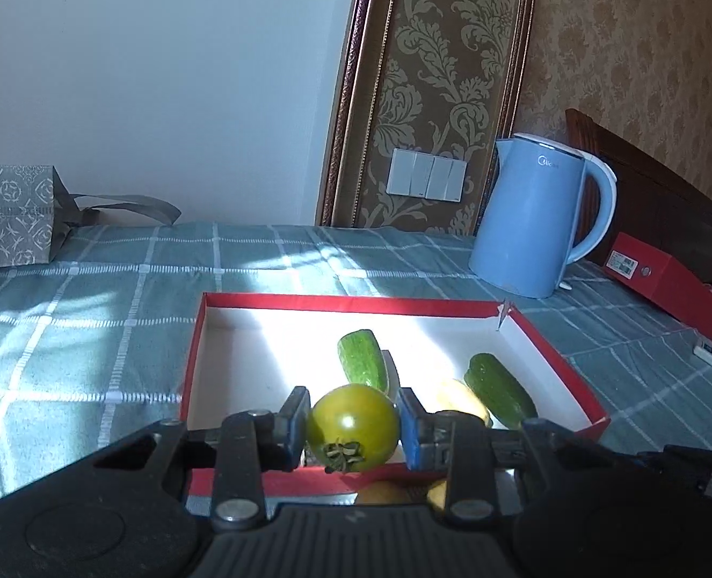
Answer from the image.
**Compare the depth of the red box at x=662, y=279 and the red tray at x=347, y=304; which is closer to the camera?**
The red tray

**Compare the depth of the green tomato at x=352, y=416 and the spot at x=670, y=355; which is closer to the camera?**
The green tomato at x=352, y=416

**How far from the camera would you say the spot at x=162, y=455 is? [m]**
0.074 m

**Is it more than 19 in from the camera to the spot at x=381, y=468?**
No

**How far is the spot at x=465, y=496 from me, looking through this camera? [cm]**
6.3 cm

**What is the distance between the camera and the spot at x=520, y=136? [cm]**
51.5 cm

